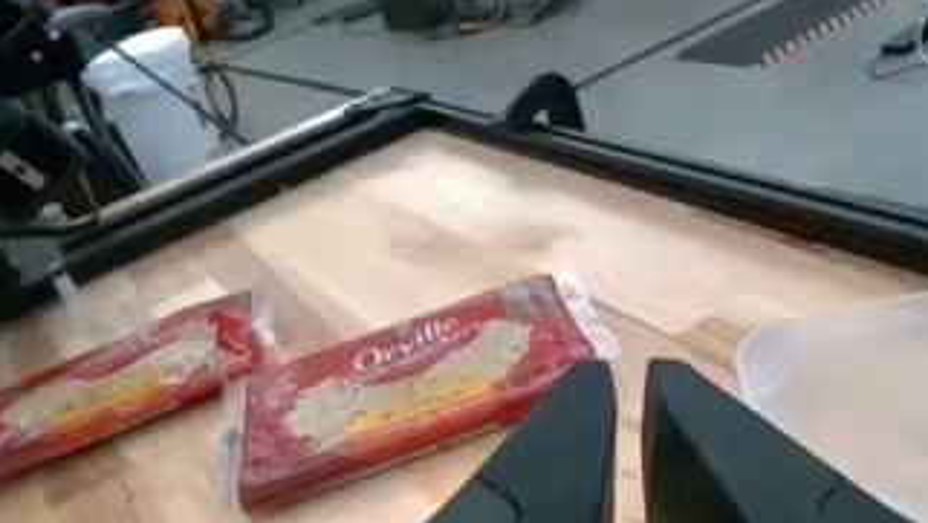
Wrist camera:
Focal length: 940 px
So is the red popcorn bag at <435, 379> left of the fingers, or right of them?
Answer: left
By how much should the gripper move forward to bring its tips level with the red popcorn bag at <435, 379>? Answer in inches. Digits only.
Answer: 8.8
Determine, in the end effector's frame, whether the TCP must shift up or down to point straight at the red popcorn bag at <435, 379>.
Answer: down
